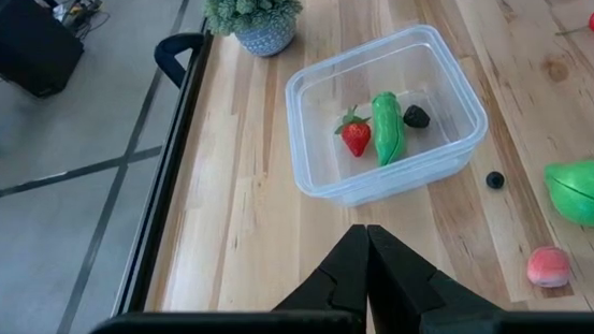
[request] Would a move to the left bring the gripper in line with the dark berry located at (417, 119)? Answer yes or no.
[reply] no
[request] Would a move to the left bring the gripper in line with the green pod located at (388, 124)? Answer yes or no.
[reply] no
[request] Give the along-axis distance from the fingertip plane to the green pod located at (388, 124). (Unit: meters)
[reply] about 0.254 meters
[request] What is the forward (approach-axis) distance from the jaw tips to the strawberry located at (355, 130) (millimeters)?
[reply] about 267 millimeters
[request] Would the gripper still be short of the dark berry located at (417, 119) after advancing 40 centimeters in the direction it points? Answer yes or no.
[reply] no
